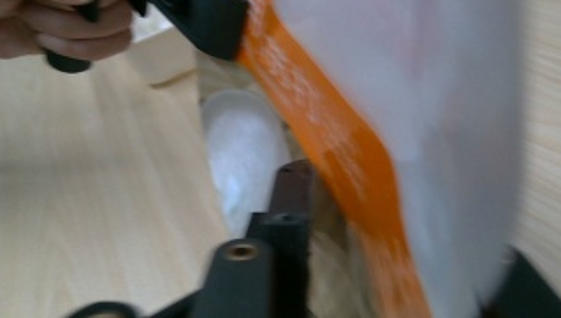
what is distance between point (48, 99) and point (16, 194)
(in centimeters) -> 14.0
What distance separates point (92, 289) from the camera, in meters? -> 0.225
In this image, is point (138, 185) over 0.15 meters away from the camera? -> Yes.
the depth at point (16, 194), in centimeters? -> 31.0
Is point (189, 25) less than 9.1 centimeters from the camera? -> No.
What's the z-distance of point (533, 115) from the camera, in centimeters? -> 22.3
